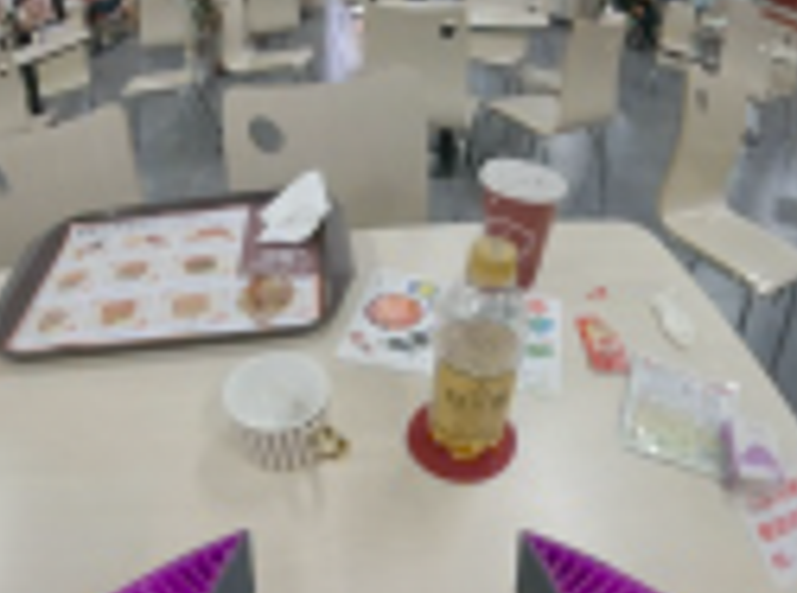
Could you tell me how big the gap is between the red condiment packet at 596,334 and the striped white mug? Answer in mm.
257mm
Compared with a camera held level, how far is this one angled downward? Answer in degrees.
38°
